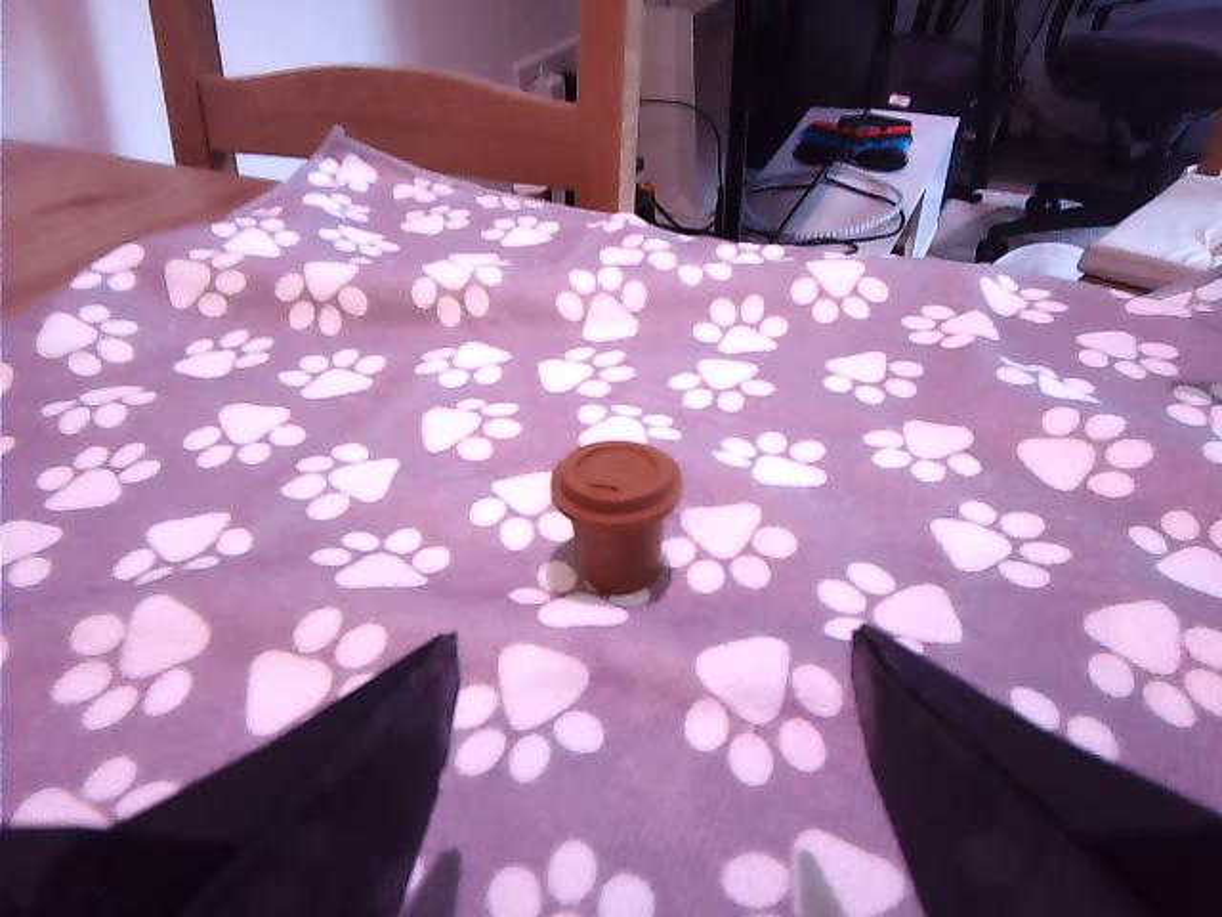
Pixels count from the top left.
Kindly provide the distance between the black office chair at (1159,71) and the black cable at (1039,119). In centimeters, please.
76.5 cm.

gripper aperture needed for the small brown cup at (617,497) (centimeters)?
2.3 cm.

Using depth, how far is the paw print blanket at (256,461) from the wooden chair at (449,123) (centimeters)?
34.1 cm.

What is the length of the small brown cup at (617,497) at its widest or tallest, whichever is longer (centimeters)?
3.7 cm.

